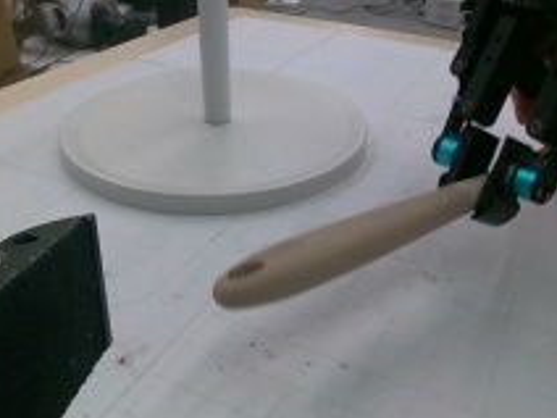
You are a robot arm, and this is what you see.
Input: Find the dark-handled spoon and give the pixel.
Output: Not in frame
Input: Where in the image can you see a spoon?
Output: (342, 248)
